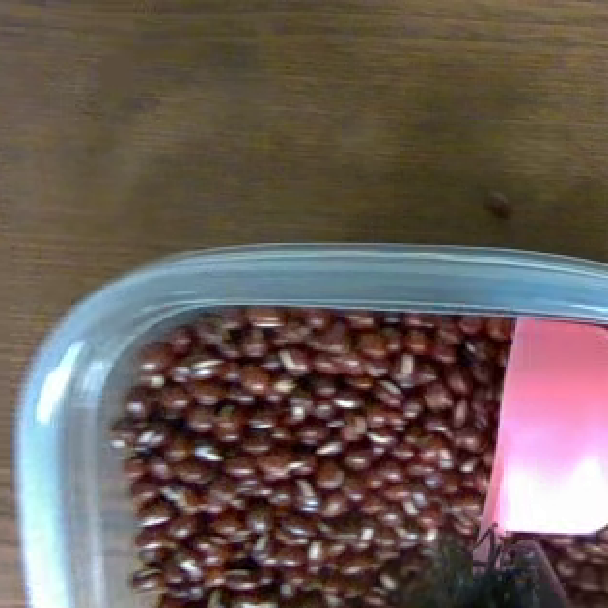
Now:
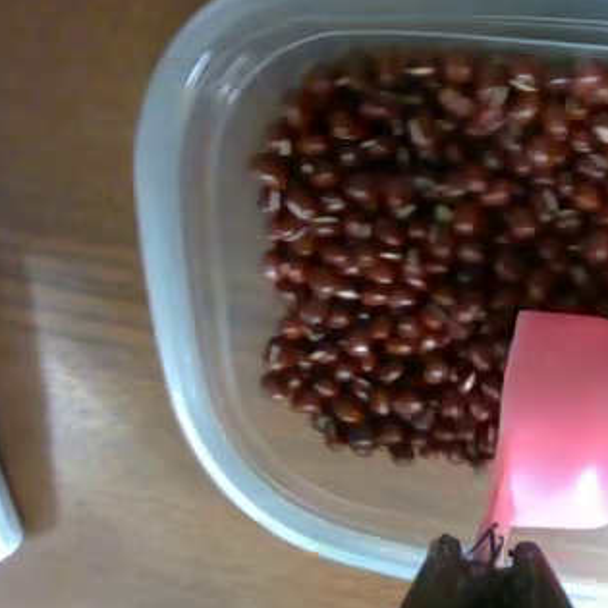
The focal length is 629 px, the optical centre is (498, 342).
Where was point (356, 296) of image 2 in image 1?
[223, 511]
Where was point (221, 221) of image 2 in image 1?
[92, 460]
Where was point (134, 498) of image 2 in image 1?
out of view
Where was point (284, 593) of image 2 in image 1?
out of view
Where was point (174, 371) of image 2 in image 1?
[39, 607]
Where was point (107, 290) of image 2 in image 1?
out of view
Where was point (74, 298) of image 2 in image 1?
out of view
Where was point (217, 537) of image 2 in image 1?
out of view
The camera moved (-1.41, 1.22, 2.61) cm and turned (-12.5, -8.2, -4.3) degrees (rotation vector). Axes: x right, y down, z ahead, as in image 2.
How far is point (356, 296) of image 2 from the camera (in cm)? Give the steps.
Match in image 1: (223, 511)
Lens distortion: small
Without the rotation = (223, 511) rotated by (12.5, 8.2, 4.3) degrees = (325, 349)
Shift in y = 349 - 296 = 53 px
Pixels from centre = 349 - 342 = 7 px
Depth = (focal length * move down - pixels from centre * move ahead) / shift = (629 * 1.22 - 7 * 2.61) / 53 = (767.38 - 18.27) / 53 = 749.11 / 53 = 14.1 cm
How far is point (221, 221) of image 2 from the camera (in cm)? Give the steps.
Match in image 1: (92, 460)
Lens distortion: small
Without the rotation = (92, 460) rotated by (12.5, 8.2, 4.3) degrees = (211, 293)
Shift in y = 293 - 221 = 72 px
Pixels from centre = 293 - 342 = -49 px
Depth = (focal length * move down - pixels from centre * move ahead) / shift = (629 * 1.22 - (-49) * 2.61) / 72 = (767.38 - (-127.89)) / 72 = 895.27 / 72 = 12.4 cm
